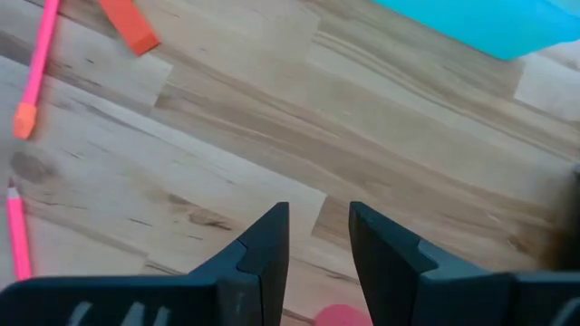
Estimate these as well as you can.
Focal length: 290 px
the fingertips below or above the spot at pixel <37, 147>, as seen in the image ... below
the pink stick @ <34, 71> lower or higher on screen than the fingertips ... higher
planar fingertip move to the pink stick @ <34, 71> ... left by 19.9 cm; up by 4.4 cm
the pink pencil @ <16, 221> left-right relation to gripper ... left
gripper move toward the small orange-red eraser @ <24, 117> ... left by 20.3 cm; up by 1.4 cm; forward by 10.7 cm
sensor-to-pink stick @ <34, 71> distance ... 20.9 cm
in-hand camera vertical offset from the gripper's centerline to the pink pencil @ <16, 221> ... down by 5.2 cm
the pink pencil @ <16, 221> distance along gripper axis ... 7.7 cm
